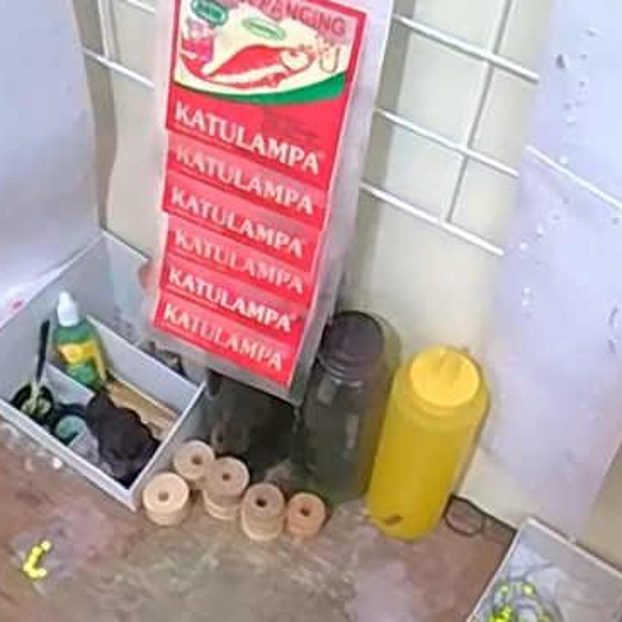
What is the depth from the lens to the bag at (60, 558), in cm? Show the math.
Edges: (17, 572), (102, 519)
Real span across the view ≈ 7.4 cm
Span in the image = √((102 - 17)² + (572 - 519)²) = 100 px
Focal length ≈ 950 px
Depth = focal length × real span / span in the image = 950 × 7.4 / 100 = 70.3 cm
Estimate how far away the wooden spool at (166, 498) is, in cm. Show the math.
Edges: (166, 471), (166, 525)
Real span across the view ≈ 4.1 cm
Span in the image = 525 - 471 = 54 px
Depth = focal length × real span / span in the image = 950 × 4.1 / 54 = 72.1 cm
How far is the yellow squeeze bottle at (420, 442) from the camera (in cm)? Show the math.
Edges: (451, 347), (406, 539)
Real span across the view ≈ 13.6 cm
Span in the image = √((451 - 406)² + (539 - 347)²) = 197 px
Depth = focal length × real span / span in the image = 950 × 13.6 / 197 = 65.6 cm
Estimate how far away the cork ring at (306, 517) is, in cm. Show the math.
Edges: (306, 492), (306, 537)
Real span across the view ≈ 3.4 cm
Span in the image = 537 - 492 = 45 px
Depth = focal length × real span / span in the image = 950 × 3.4 / 45 = 71.8 cm
